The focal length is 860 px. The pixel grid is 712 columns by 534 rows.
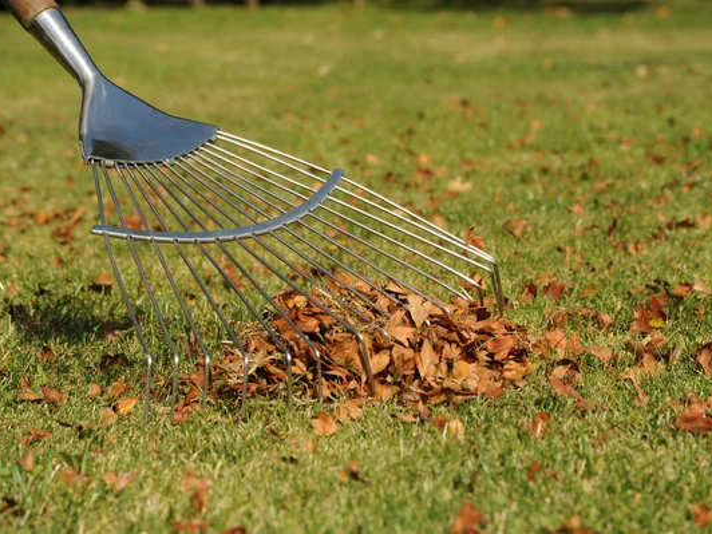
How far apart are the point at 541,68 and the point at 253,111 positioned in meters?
3.57

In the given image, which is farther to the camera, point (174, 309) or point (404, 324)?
point (174, 309)

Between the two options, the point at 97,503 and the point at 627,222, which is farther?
the point at 627,222

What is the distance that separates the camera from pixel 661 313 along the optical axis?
3141 millimetres

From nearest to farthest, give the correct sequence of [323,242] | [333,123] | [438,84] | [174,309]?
[174,309] < [323,242] < [333,123] < [438,84]

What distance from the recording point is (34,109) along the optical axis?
8.62m

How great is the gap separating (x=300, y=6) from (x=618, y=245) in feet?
51.9

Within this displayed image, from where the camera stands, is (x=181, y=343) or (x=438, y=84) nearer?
(x=181, y=343)

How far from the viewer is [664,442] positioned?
2338 millimetres

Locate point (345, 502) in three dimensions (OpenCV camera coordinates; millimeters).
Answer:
(-25, 583, 2131)

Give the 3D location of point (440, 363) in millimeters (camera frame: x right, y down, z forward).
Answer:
(262, 297, 2653)

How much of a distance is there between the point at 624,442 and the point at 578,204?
100.0 inches

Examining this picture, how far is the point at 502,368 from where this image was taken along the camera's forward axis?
8.92ft

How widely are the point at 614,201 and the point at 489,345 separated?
2283 millimetres

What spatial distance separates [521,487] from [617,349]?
0.92 meters

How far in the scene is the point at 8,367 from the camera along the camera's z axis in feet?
9.62

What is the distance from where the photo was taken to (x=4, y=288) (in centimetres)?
371

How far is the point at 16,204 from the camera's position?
5240mm

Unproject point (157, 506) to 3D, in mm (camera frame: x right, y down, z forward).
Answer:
(-491, 593, 2136)

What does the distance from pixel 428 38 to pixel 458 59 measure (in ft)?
7.74

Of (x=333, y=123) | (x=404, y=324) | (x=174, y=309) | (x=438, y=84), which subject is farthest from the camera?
(x=438, y=84)

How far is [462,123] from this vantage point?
6961mm

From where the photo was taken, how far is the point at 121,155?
2.72 metres
